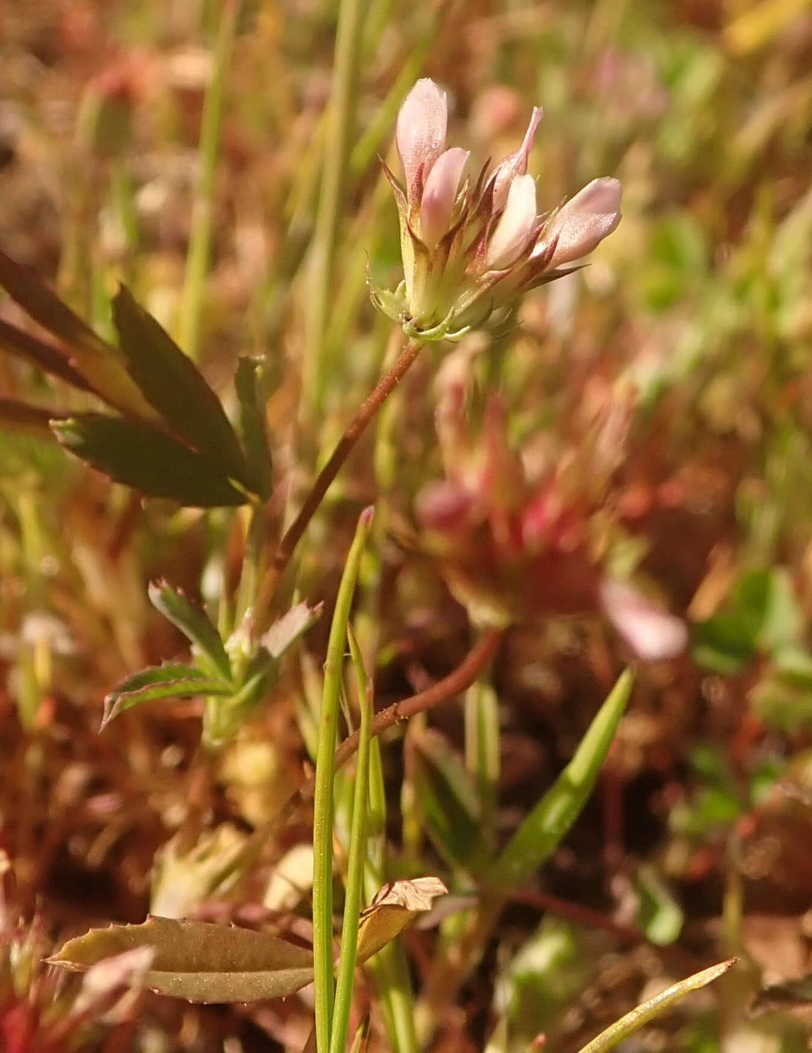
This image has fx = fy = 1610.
**Question:** Compute the real length of the reddish-brown stem at (335, 468). [meters]
**Answer:** 0.017 m

**Question:** Before I go further, how long is the green leaflet at (146, 459) in meters?
**Answer:** 0.011 m

**Question:** Give me the width of the flower cluster at (535, 530), please. [meters]
**Answer:** 0.015 m

